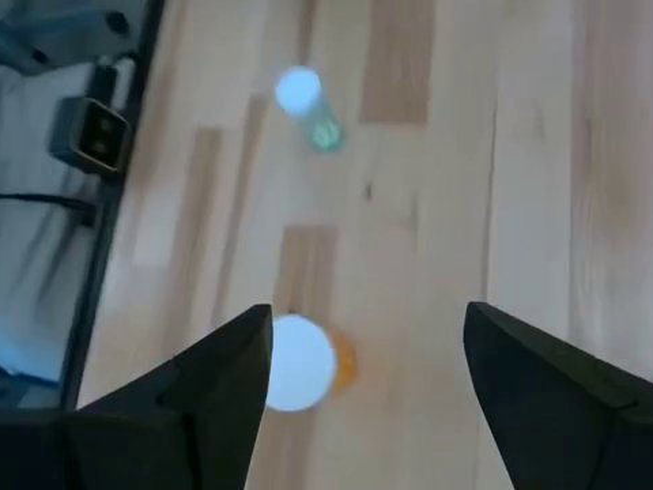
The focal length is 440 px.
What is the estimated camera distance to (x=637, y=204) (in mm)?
241

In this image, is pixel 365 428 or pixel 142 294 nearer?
pixel 365 428

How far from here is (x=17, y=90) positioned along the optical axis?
24.86 inches

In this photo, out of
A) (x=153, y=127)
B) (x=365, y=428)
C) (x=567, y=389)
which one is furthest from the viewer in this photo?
(x=153, y=127)

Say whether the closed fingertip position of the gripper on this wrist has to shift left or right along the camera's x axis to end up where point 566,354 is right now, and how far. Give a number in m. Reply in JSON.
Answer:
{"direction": "right", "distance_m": 0.030}

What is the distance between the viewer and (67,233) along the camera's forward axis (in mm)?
559

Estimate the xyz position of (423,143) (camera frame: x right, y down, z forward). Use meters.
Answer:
(0.065, -0.068, 0.296)

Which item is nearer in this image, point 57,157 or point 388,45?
point 57,157

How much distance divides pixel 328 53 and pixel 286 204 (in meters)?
0.130

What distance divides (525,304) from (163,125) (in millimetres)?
306

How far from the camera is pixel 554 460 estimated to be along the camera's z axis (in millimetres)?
71

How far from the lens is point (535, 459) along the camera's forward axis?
76mm

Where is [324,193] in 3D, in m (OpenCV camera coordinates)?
(-0.001, -0.035, 0.305)

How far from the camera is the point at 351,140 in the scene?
31.6cm

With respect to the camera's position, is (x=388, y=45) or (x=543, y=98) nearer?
(x=543, y=98)

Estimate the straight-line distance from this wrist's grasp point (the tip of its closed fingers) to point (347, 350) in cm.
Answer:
15.3

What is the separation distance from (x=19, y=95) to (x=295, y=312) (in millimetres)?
592

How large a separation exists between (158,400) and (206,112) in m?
0.337

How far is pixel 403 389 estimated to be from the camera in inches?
10.07

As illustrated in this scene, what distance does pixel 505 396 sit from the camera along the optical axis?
8.6cm

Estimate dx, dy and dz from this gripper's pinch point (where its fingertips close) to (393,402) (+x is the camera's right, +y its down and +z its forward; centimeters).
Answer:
(2.7, 7.2, 14.7)

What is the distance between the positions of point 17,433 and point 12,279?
2.128 feet

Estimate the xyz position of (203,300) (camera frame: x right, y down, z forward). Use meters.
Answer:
(-0.086, 0.039, 0.310)

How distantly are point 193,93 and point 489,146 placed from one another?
0.243m

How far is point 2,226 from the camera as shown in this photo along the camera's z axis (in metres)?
0.587

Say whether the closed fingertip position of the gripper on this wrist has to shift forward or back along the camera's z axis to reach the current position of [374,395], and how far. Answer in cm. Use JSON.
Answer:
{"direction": "forward", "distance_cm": 15.1}

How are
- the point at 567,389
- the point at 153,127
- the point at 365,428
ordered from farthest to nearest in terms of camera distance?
the point at 153,127
the point at 365,428
the point at 567,389
